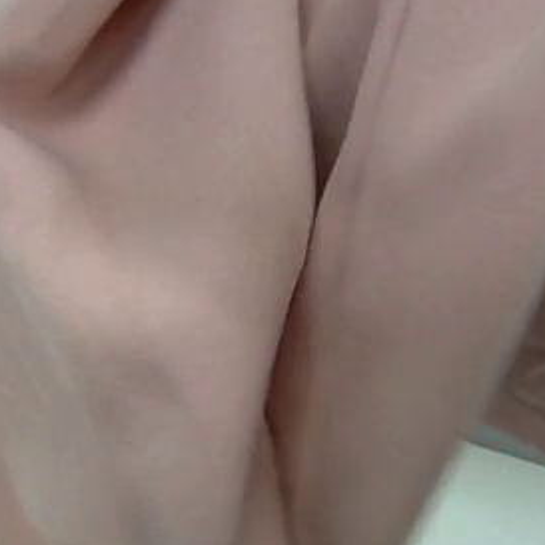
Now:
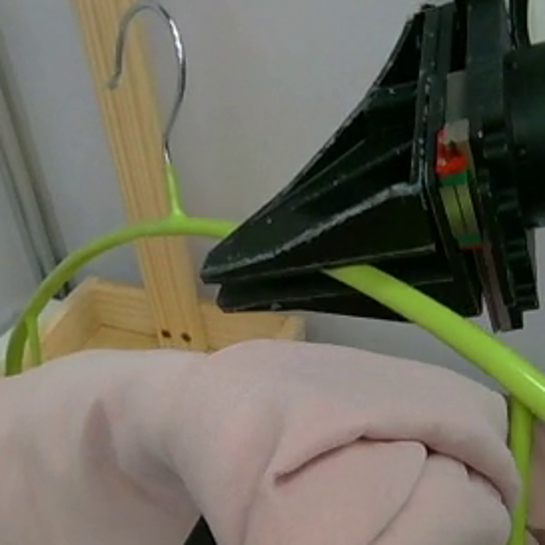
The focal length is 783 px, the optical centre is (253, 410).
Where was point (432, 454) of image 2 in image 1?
moved
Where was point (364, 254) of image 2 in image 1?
moved
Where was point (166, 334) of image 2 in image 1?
hidden
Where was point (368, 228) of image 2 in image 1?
moved
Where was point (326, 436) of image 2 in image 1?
moved
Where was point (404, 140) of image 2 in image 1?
out of view
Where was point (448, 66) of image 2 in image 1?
out of view
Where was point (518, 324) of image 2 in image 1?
moved
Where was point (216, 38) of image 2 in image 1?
out of view
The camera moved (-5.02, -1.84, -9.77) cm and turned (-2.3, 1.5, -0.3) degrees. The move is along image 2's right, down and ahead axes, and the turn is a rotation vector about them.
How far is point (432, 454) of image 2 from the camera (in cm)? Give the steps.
Match in image 1: it moved, so can't triangulate
Depth by eye: about 11.1 cm
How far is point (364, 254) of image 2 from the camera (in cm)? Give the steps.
Match in image 1: it moved, so can't triangulate
Depth by eye: about 24.0 cm
